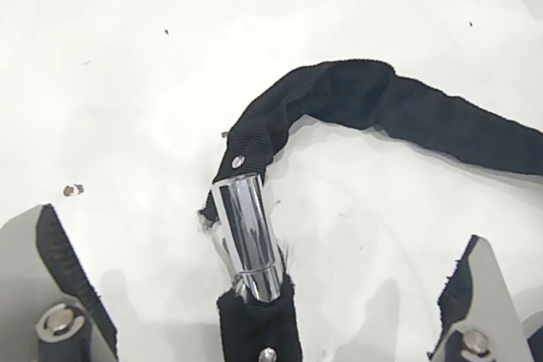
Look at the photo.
> What size is the chrome cylinder at (x=248, y=243) along its longest edge, in centimeters? Tell me briefly.
Somewhere around 4.7 cm.
> What's the grasp width for the chrome cylinder at (x=248, y=243), in centimeters? Tell me briefly.
The chrome cylinder at (x=248, y=243): about 1.8 cm.
> How much distance separates the camera from the chrome cylinder at (x=248, y=243), in centimeters? Tell me briefly.
Approximately 13.8 cm.
